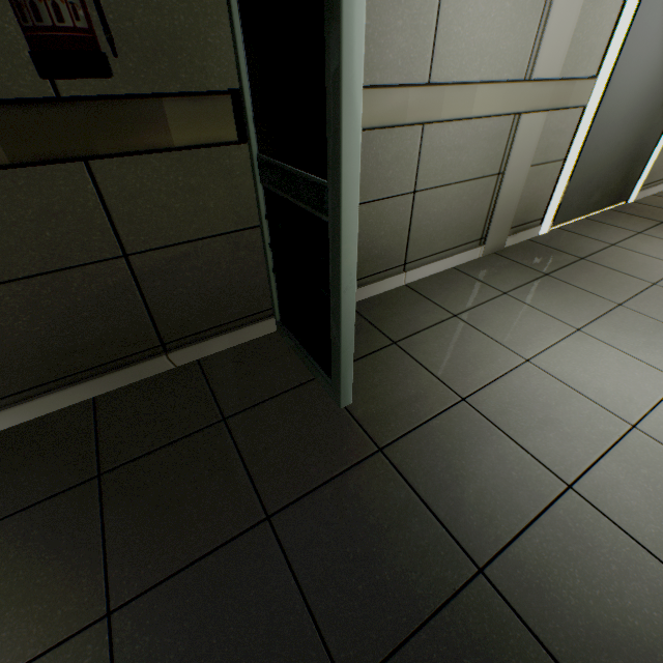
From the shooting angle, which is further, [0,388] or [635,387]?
[635,387]

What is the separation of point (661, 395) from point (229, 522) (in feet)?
6.59

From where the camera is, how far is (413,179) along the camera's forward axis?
2.01 m

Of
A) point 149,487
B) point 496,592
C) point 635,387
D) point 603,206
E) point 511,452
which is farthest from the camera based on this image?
point 603,206

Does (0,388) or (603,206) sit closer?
(0,388)

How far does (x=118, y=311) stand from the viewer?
1501 millimetres

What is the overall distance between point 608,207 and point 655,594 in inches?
159

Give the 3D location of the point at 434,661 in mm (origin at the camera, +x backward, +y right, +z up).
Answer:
(-879, 273, -875)

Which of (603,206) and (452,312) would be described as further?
(603,206)

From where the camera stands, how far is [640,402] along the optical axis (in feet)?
5.08

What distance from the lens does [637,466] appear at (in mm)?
1300

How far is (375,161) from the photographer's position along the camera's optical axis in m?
1.80

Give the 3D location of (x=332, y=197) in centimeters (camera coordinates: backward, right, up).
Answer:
(-100, 0, 41)

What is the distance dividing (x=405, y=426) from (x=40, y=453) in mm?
1546

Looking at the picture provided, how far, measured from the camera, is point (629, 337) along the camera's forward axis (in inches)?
75.8

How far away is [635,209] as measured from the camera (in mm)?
3656

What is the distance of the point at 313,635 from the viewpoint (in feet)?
3.03

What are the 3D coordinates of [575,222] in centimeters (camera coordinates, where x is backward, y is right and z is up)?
(-339, 249, 112)

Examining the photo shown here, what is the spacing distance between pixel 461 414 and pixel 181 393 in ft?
4.39

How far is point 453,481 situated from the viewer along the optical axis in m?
1.26

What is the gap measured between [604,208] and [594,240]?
96cm

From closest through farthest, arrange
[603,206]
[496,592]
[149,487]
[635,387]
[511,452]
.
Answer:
[496,592], [149,487], [511,452], [635,387], [603,206]

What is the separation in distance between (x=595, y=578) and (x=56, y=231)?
217 centimetres
